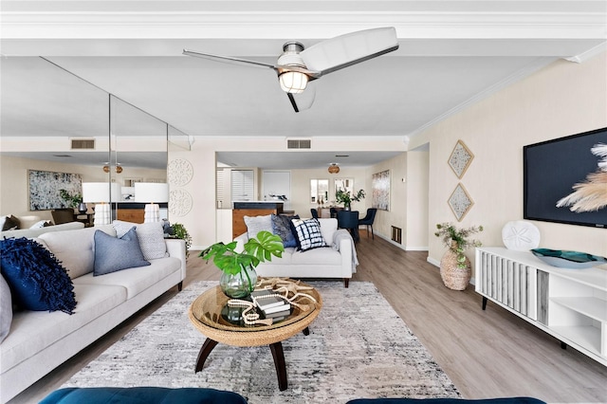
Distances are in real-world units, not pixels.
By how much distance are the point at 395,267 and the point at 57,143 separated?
492cm

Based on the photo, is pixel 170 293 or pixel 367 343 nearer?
pixel 367 343

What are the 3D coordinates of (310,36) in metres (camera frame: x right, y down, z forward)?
(0.05, -1.25, 1.97)

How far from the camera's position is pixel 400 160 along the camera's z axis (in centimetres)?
622

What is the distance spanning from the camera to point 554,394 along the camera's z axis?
1.61 m

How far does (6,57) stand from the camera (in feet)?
7.76

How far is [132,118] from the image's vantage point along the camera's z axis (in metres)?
3.86

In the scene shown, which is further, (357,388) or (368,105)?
(368,105)

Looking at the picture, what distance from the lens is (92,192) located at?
3094mm

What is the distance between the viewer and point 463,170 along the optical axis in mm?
3678

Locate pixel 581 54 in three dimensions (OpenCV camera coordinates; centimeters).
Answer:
(228, -121, 214)

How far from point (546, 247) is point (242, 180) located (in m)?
8.48

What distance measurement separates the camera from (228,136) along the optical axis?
18.3 feet

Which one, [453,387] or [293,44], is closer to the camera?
[453,387]

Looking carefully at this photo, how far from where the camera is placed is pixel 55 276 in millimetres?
1767

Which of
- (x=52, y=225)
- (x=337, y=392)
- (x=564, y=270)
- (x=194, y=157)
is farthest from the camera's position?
(x=194, y=157)

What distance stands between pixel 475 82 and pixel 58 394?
4078 millimetres

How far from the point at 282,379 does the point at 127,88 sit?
11.6ft

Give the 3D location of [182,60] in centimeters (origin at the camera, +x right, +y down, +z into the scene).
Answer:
(-115, -135, 249)

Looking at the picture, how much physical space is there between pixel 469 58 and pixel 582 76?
0.87 metres

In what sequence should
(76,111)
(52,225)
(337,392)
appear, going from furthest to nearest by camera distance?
(76,111)
(52,225)
(337,392)

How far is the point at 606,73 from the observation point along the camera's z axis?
78.7 inches

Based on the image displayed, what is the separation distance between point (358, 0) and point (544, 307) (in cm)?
267
